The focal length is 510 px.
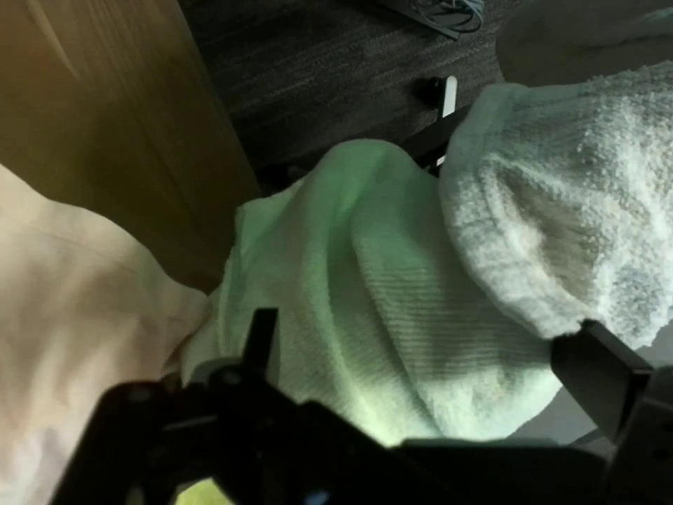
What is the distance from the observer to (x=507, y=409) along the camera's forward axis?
0.617 ft

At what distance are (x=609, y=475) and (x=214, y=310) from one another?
0.640 ft

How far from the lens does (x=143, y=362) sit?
245 millimetres

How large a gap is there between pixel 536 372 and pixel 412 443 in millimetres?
97

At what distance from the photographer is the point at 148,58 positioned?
1.485 feet

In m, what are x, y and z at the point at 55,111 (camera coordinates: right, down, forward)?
(-0.200, -0.100, 0.361)

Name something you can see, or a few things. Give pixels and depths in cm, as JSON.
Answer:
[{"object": "white cloth", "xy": [614, 190], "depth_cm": 17.4}, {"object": "pale green cloth", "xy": [348, 295], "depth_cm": 18.2}]

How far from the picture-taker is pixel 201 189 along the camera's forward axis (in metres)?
0.49

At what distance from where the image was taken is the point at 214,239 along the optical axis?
50.4 cm

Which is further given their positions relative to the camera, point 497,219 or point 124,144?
point 124,144

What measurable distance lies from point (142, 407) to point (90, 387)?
0.508 feet

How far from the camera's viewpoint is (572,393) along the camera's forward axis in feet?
0.49

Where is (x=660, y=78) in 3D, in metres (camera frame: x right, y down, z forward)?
(0.113, -0.061, 0.184)

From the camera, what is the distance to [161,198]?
473mm

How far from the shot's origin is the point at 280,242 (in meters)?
0.25

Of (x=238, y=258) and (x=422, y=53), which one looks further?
(x=422, y=53)

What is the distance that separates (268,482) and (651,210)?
0.15 meters

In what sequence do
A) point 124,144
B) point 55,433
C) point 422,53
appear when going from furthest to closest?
point 422,53 → point 124,144 → point 55,433
